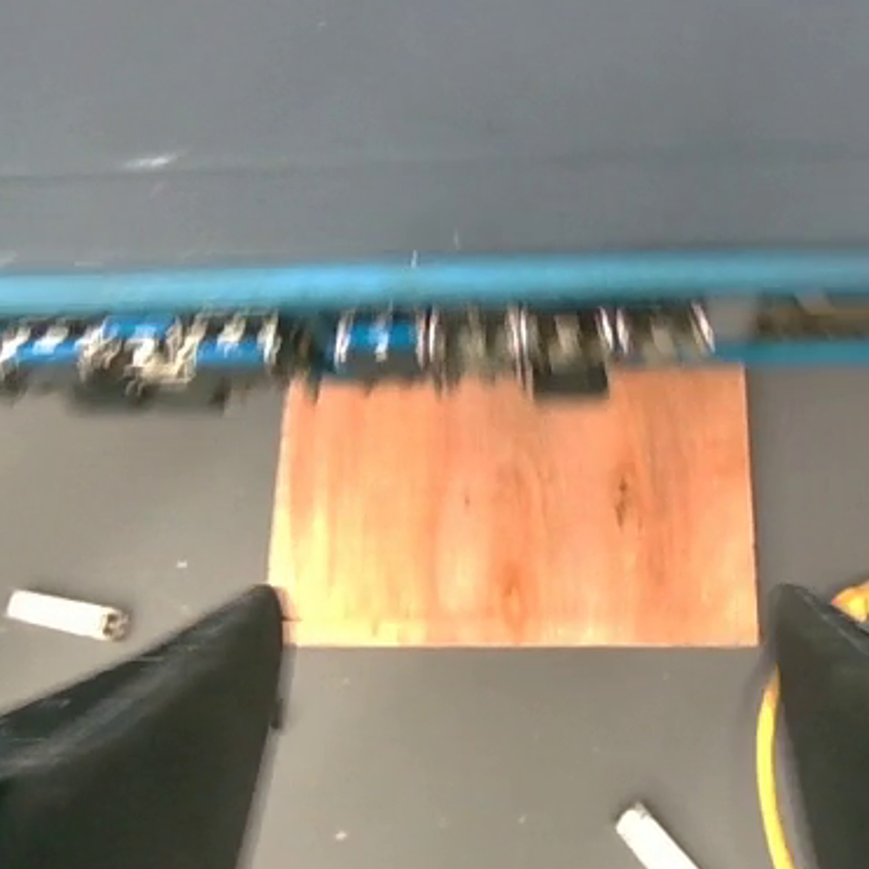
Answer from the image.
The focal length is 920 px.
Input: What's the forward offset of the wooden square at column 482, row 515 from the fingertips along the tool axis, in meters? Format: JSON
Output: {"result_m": 0.180}
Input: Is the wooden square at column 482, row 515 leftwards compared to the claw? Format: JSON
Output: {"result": true}
